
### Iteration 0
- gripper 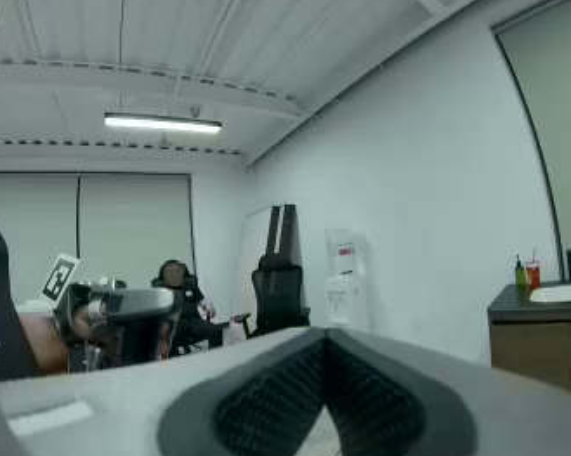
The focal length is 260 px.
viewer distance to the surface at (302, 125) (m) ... 3.05
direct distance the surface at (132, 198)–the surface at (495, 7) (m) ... 4.55

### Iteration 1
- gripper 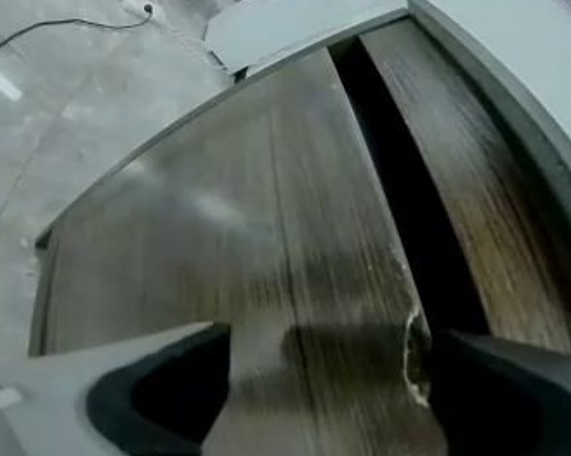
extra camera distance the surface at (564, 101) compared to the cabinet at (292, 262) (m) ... 0.32
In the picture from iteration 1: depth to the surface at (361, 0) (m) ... 1.05
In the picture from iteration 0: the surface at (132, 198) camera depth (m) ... 3.62
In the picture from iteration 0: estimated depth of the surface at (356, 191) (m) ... 2.36
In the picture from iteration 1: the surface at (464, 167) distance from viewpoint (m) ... 0.11
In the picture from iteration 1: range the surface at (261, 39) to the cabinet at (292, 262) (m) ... 1.55
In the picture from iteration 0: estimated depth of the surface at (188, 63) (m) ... 1.96
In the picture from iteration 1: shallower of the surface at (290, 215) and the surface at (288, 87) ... surface at (290, 215)
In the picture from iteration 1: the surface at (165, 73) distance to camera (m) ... 0.98
